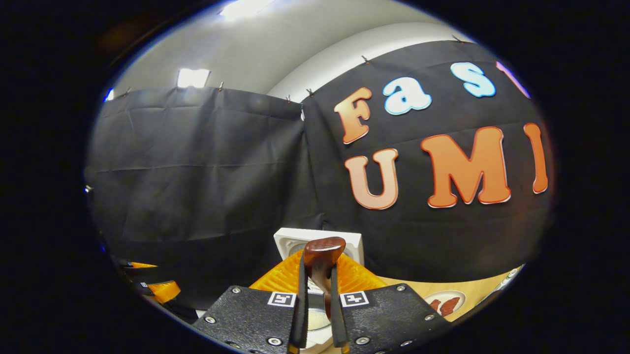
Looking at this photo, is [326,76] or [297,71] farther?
[297,71]

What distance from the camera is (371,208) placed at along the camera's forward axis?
0.799 m

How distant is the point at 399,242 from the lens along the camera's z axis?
64.1 centimetres

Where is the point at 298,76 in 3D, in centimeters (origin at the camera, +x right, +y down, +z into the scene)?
(-21.0, -136.0, 143.1)

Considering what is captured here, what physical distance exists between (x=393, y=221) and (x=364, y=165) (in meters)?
0.365

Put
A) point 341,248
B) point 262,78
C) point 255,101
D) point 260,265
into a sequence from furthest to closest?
point 262,78, point 255,101, point 260,265, point 341,248

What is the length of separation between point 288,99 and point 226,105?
616 mm

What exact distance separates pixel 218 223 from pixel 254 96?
39.14 inches

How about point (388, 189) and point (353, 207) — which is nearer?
point (388, 189)

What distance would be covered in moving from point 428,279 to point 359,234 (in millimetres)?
645

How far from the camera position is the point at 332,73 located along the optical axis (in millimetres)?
1018

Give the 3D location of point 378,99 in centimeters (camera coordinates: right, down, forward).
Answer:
(33.8, -50.2, 70.0)

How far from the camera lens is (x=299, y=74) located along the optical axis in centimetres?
141.3

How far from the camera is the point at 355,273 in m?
0.094

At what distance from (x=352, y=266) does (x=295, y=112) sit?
134.5 cm

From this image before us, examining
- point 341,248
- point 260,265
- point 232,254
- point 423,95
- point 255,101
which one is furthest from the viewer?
point 255,101

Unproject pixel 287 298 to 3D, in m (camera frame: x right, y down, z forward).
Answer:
(-0.016, 0.071, 0.061)

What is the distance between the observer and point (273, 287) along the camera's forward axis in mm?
76

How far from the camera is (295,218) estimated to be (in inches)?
38.06

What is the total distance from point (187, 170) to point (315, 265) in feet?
2.630

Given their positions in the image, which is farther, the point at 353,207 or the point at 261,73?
the point at 261,73

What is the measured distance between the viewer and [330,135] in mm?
1043

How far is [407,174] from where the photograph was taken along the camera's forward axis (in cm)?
61.8
